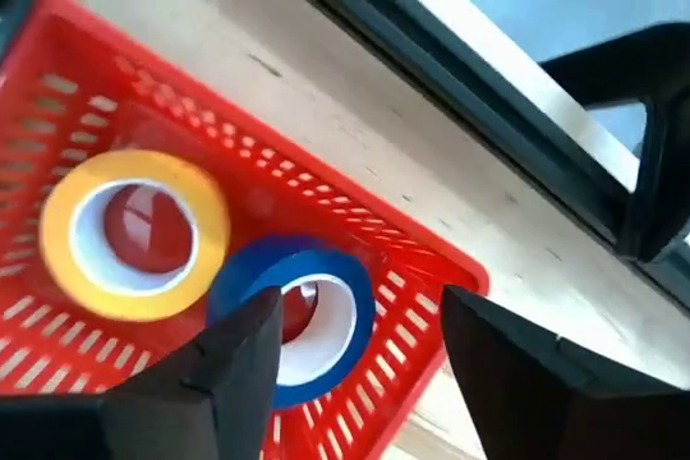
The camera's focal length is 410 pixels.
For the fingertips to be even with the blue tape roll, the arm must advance 3.5 centimeters.
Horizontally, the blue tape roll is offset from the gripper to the left.
